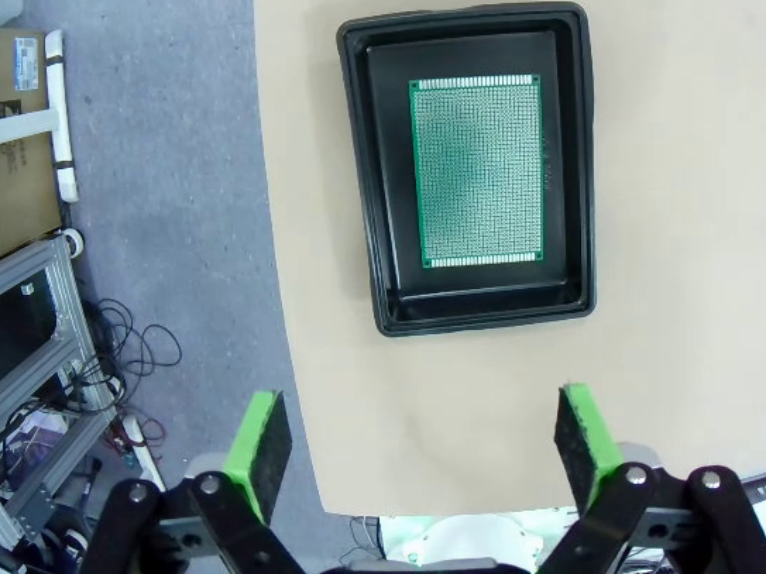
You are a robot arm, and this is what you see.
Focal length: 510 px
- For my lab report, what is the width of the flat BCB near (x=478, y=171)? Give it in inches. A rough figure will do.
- approximately 3 in
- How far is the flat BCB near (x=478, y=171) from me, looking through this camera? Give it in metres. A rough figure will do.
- approximately 0.31 m
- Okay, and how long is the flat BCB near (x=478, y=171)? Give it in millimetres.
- approximately 119 mm
